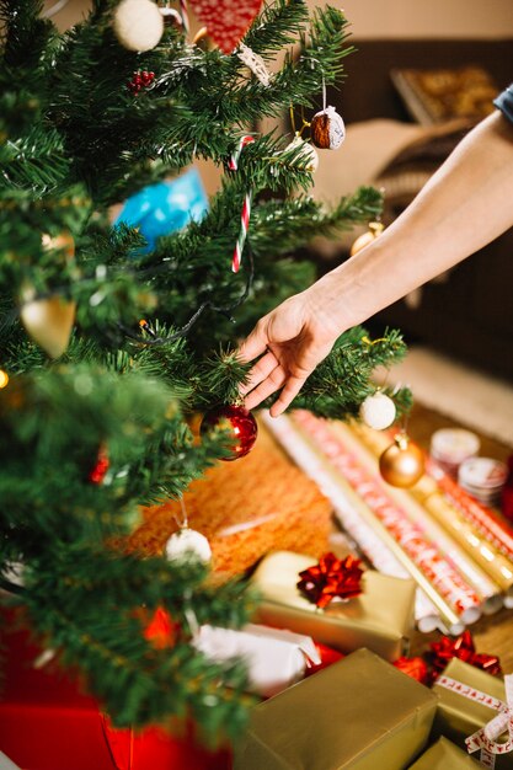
### Give the depth of the striped wrapping paper at pixel column 396, row 527 relative to the camera.
6.0 feet or so.

### How much length does the gold wrapped present at pixel column 337, row 618 have?
I'd say 0.9 feet.

### what depth is the gift wrapping paper roll at pixel column 351, row 515 at
Maybe 6.2 feet.

